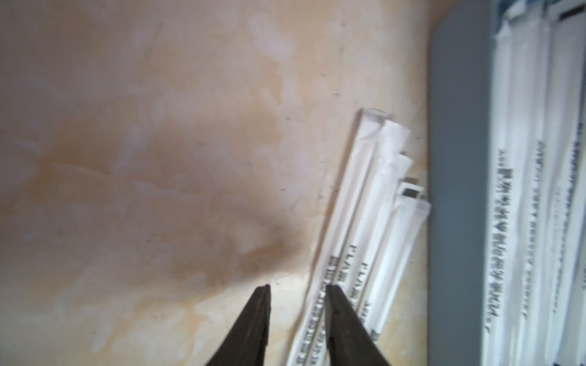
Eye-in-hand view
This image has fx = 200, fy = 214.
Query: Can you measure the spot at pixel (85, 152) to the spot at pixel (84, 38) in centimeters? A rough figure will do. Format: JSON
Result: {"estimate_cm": 5}
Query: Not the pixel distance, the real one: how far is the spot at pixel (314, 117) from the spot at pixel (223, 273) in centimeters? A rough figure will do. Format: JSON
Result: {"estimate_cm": 10}
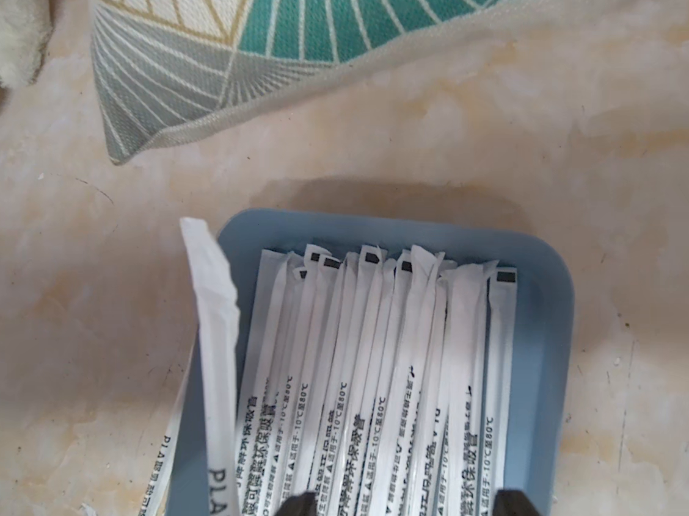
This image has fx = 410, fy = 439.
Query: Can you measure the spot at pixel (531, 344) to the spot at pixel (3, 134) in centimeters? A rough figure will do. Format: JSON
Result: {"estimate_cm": 47}
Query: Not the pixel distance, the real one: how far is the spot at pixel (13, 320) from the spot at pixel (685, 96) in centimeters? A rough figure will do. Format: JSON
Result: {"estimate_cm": 48}
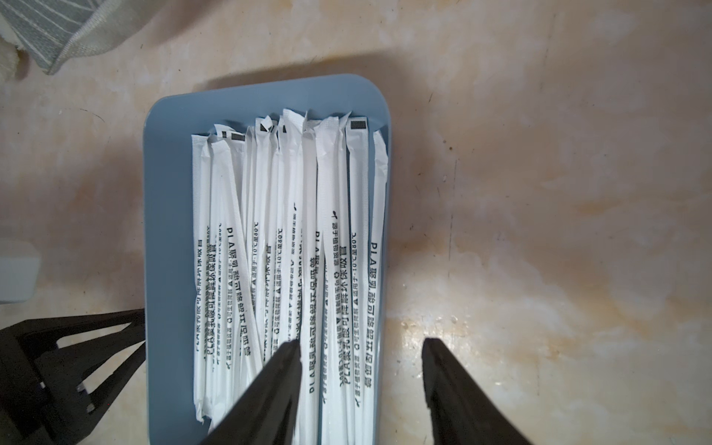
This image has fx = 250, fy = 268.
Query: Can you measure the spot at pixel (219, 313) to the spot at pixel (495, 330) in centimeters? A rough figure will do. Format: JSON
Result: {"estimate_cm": 21}
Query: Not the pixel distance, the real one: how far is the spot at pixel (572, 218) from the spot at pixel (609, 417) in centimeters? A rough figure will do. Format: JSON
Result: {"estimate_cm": 10}
